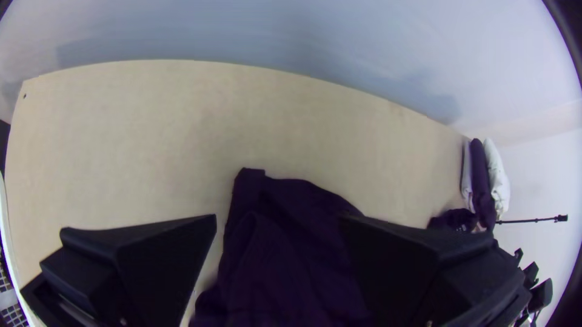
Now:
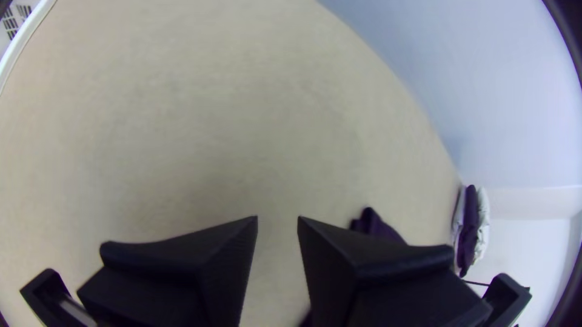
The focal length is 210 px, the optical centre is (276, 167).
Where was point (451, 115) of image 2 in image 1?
[426, 71]
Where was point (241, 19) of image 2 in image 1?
[105, 157]
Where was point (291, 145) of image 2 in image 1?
hidden
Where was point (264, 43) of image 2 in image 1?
[129, 170]
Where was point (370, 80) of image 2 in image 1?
[265, 120]
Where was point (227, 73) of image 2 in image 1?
[115, 218]
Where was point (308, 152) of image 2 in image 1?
hidden
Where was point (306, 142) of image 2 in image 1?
hidden
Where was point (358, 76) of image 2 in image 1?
[245, 129]
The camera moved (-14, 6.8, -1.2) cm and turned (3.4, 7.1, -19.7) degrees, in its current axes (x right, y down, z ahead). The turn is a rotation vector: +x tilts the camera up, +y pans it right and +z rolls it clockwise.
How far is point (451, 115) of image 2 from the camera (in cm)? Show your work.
Match in image 1: (426, 71)
Lens distortion: too large to triangulate
Depth ≈ 43.0 cm
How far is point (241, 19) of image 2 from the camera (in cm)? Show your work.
Match in image 1: (105, 157)
Lens distortion: too large to triangulate
Depth ≈ 14.5 cm
